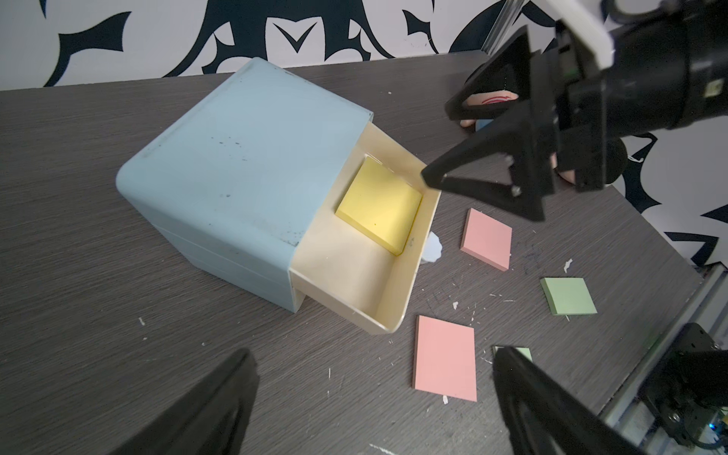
How far off is point (377, 198) from whoever took this picture, in cm? A rough figure will do. Digits only. 26
Find the real distance, not the image one, between point (99, 173) and point (94, 207). Report lengths in cm. A rough figure will do. Digits only. 5
What's the 3D distance point (176, 54) to point (108, 294), in cm? A rough figure will do. Digits only. 38
Tell me the distance between the camera and point (176, 54). Report lengths in cm. A rough figure will do. Digits only. 43
What's the range from the camera to point (94, 207), in cm? A rough figure will do. Digits only. 31
Say the depth of point (108, 294). Report lengths in cm. A rough figure will do. Digits only. 27
Range to point (440, 175), in cm? A rough figure will do. Digits only. 18
